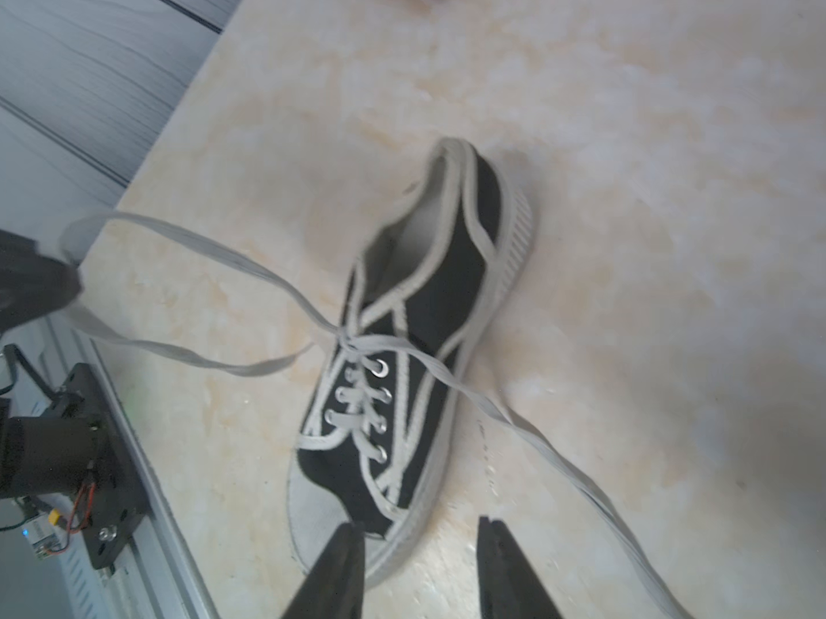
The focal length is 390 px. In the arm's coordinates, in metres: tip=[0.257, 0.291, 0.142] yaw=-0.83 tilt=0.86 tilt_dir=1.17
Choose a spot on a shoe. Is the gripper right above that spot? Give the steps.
Shoe: at (435, 272)
Spot straight below the gripper: (530, 476)
Gap right in the image ≈ -0.024 m
Gap up in the image ≈ 0.088 m
Image right, in the arm's axes = (cos(yaw), sin(yaw)) = (cos(-0.83), sin(-0.83)) = (0.675, -0.738)
Image up, in the arm's axes = (-sin(yaw), cos(yaw)) = (0.738, 0.675)
Move = gap right × image right + gap up × image up = -0.024 × (0.675, -0.738) + 0.088 × (0.738, 0.675) = (0.049, 0.077) m
Goal = tip + move = (0.257, 0.291) + (0.049, 0.077) = (0.306, 0.368) m
Length of the move = √(0.049² + 0.077²) = 0.091 m
Lined up (within 0.02 m)? 0.091 ≥ 0.02, so no
